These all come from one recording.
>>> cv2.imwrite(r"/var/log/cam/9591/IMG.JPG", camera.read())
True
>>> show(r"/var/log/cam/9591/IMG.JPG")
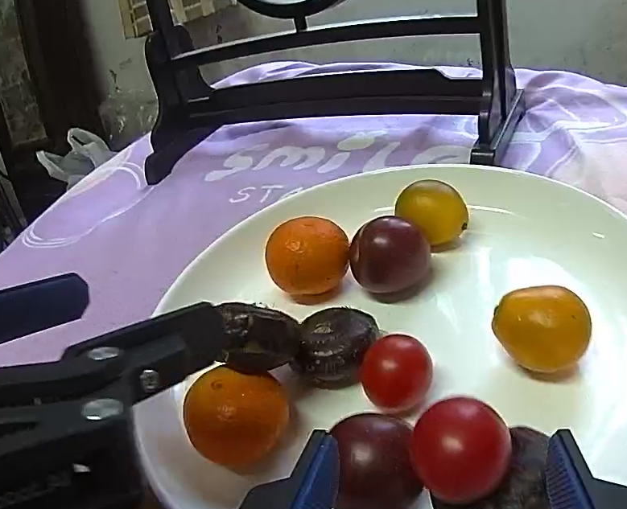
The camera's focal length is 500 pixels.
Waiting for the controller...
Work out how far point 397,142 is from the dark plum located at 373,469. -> Approximately 31.3cm
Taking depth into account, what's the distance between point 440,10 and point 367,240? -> Approximately 86.7cm
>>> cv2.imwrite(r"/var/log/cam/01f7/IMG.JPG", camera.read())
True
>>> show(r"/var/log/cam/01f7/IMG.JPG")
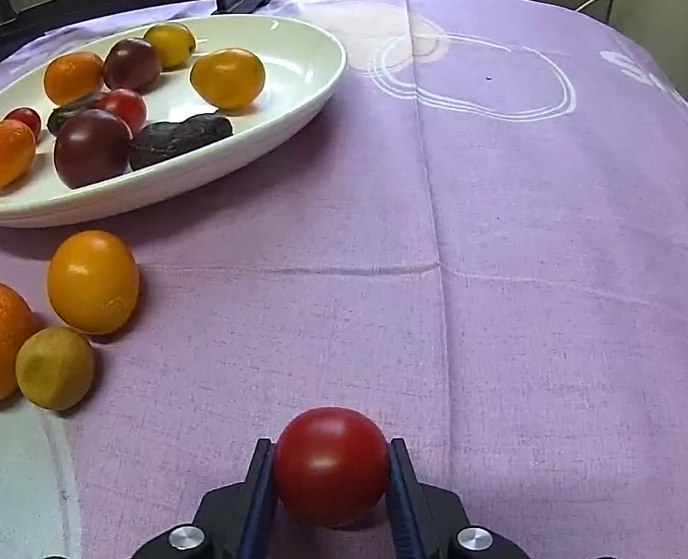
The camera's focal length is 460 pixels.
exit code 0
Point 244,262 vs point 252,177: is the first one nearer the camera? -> Yes
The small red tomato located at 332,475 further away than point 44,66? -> No
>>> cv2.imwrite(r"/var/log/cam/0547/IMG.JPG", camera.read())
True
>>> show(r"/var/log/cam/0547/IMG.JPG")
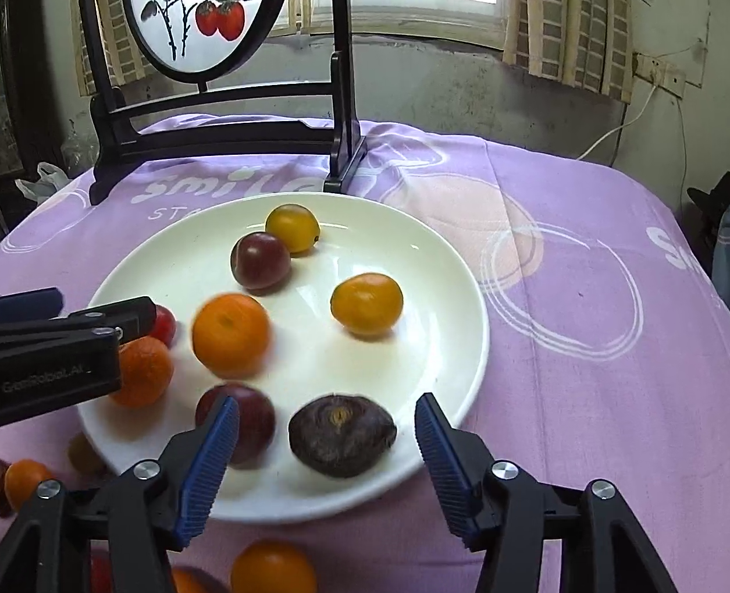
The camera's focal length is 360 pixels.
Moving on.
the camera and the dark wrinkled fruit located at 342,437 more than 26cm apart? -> No
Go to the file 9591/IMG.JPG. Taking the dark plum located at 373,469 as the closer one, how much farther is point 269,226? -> Approximately 16.3cm
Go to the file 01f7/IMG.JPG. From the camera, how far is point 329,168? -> Approximately 21.4cm
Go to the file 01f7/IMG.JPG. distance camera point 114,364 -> Approximately 14.1cm
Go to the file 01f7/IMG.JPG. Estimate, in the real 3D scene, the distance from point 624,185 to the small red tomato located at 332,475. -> Approximately 21.9cm
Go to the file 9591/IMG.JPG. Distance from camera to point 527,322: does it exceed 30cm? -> No
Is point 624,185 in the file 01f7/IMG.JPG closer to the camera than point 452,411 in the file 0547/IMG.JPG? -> No
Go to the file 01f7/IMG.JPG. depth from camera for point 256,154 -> Approximately 18.9cm
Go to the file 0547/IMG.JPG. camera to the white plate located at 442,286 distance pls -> Approximately 23.0cm
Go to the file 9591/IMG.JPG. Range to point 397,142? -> Approximately 40.5cm
